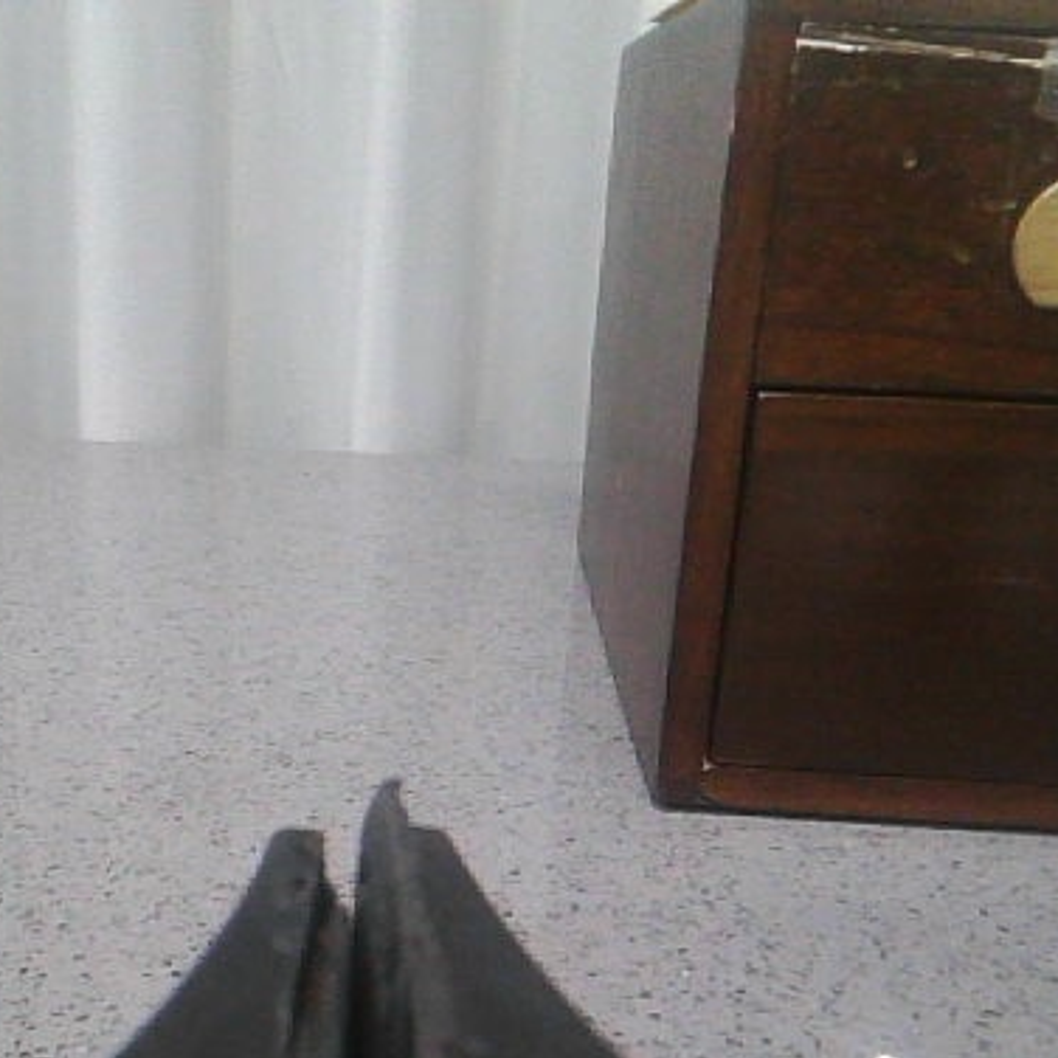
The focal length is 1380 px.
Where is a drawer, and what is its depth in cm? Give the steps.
Location: (991, 592)
Edges: (985, 780), (1010, 407)
Apparent size = sqrt((1010 - 985)^2 + (780 - 407)^2) = 374 px
Actual size ≈ 9.9 cm
Distance from the camera = focal length * actual size / apparent size = 1380 * 9.9 / 374 = 36.5 cm
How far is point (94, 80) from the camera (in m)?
0.74
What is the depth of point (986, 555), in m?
0.35
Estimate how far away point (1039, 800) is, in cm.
36.7
